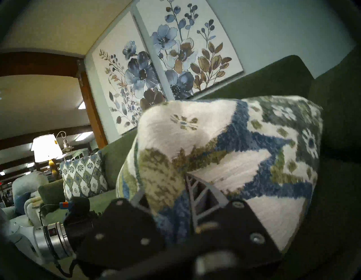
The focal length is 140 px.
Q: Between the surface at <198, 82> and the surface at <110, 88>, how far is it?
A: My estimate is 113.4 cm.
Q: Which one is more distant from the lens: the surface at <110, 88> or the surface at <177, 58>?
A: The surface at <110, 88> sits farther back.
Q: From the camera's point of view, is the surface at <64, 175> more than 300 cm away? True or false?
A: False.
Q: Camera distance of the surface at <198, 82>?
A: I'd estimate 112.1 cm.
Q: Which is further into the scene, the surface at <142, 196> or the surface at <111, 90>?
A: The surface at <111, 90> is further away.
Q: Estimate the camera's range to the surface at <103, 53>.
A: Roughly 155.6 cm.
